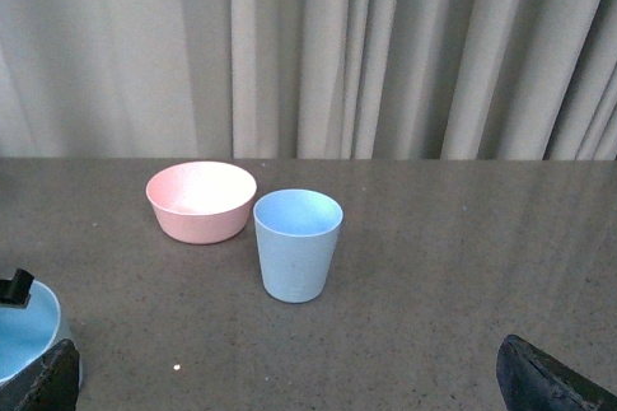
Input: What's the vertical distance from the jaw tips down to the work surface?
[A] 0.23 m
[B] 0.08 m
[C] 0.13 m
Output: [A]
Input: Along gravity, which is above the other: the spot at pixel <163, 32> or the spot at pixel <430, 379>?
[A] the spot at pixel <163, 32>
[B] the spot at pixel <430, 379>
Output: [A]
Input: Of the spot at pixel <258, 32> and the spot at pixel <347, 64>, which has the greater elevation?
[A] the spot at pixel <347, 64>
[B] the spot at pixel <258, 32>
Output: [B]
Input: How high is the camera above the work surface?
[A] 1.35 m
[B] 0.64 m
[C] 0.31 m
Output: [C]
